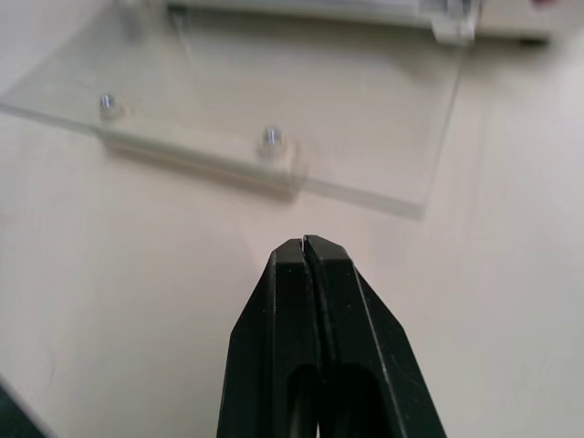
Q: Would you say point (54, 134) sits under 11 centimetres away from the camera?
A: nope
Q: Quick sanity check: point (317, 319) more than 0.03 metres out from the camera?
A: yep
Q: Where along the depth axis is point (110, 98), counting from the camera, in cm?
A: Maybe 23.3 centimetres.
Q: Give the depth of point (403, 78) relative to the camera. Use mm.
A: I'd say 208 millimetres.
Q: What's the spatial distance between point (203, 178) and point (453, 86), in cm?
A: Somewhere around 14.8 centimetres.
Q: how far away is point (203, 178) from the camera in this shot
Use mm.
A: Somewhere near 193 millimetres.
